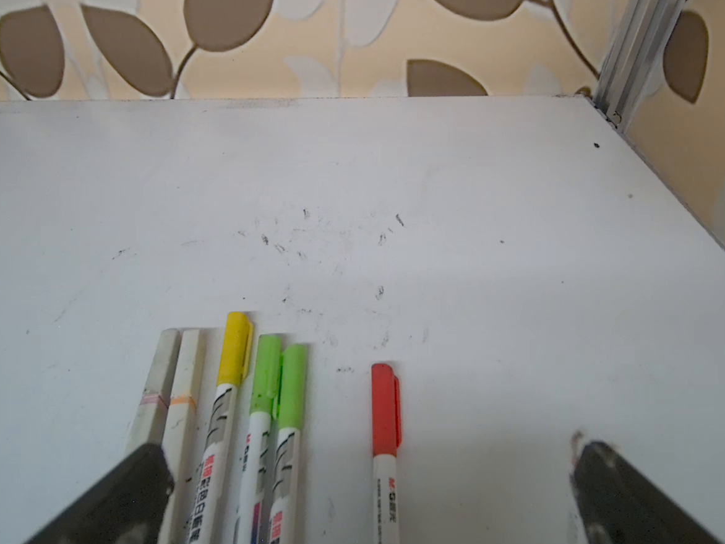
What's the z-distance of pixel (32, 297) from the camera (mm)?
263 mm
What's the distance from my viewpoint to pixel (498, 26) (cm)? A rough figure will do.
43 cm
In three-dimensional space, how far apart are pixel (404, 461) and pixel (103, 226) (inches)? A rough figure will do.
10 in
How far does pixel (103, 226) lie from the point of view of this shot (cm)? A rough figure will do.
31 cm
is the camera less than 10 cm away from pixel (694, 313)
No
